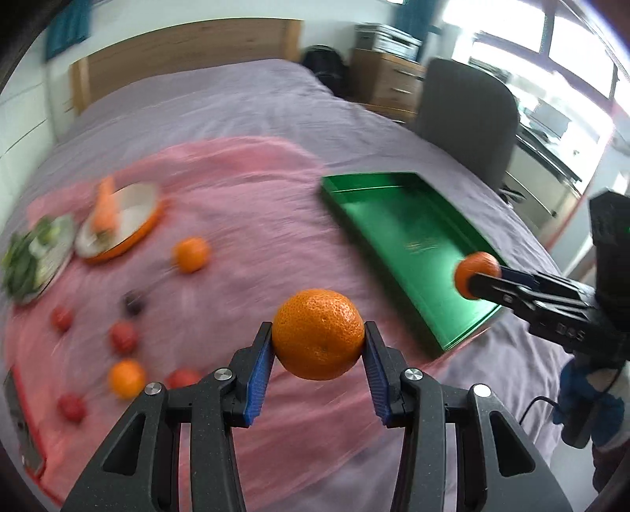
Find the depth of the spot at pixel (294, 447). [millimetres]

It's roughly 156 mm from the lens.

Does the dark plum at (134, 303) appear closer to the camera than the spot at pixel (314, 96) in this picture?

Yes

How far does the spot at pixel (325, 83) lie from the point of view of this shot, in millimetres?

Depth: 1273 mm.

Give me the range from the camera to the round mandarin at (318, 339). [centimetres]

Looks like 9.7 cm.

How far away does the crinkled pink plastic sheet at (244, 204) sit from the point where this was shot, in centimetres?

The depth is 32.7 cm.

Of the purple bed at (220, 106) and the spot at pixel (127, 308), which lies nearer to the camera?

That's the spot at pixel (127, 308).

